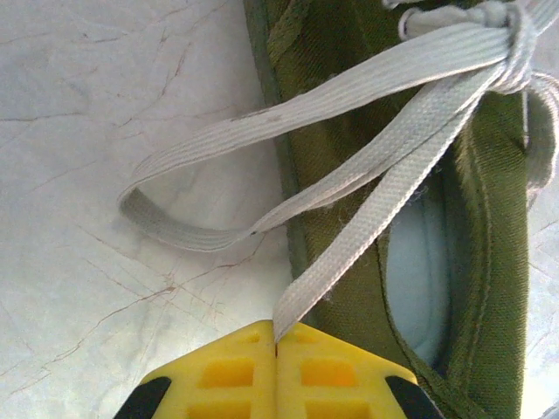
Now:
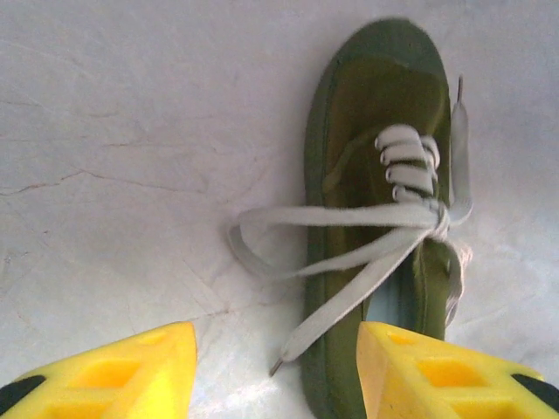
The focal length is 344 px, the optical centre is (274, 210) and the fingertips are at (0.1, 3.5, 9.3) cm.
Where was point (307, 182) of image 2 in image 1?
[255, 56]
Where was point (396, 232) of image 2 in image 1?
[421, 101]
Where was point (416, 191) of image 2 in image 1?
[447, 3]
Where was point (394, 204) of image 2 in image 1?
[407, 42]
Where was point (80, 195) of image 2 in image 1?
out of view
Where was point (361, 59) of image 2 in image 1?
out of view
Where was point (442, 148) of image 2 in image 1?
out of view
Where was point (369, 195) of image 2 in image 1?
[355, 44]
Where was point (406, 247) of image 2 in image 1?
[448, 125]
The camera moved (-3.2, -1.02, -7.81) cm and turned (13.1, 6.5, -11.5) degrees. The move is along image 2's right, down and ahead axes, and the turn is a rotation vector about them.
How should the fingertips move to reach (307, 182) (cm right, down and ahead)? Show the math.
Same point in image 1: (255, 56)
Lens distortion: small
Without the rotation = (255, 56) rotated by (-13.1, -6.5, 11.5) degrees = (240, 137)
Parallax in x = 240 - 307 = -67 px
Pixels from centre = 240 - 274 = -34 px
Depth = (focal length · move right - pixels from centre · move ahead) / parallax = (344 · (-3.2) - (-34) · (-7.81)) / (-67) = (-1100.8 - 265.54) / (-67) = -1366.34 / (-67) = 20.4 cm
Right of the camera = (x - centre x) · depth / focal length = (307 - 274) · 20.4 / 344 = 2.0 cm
Down from the camera = (y - centre y) · depth / focal length = (182 - 210) · 20.4 / 344 = -1.7 cm
From the fingertips = (right, down, depth) - fingertips = (2.0, -1.7, 20.4) - (0.1, 3.5, 9.3) = (1.9, -5.2, 11.1) cm
Is that point where the fingertips would close? no
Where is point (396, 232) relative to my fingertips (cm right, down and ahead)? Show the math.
Same point in image 1: (421, 101)
Lens distortion: small
Without the rotation = (421, 101) rotated by (-13.1, -6.5, 11.5) degrees = (382, 210)
Parallax in y = 210 - 232 = -22 px
Pixels from centre = 210 - 210 = 0 px
Depth = (focal length · move down - pixels from centre · move ahead) / parallax = (344 · (-1.02) - 0 · (-7.81)) / (-22) = (-350.88 - 0) / (-22) = -350.88 / (-22) = 15.9 cm
Right of the camera = (x - centre x) · depth / focal length = (396 - 274) · 15.9 / 344 = 5.6 cm
Down from the camera = (y - centre y) · depth / focal length = (232 - 210) · 15.9 / 344 = 1.0 cm
From the fingertips = (right, down, depth) - fingertips = (5.6, 1.0, 15.9) - (0.1, 3.5, 9.3) = (5.5, -2.5, 6.6) cm
Is that point where the fingertips would close? no
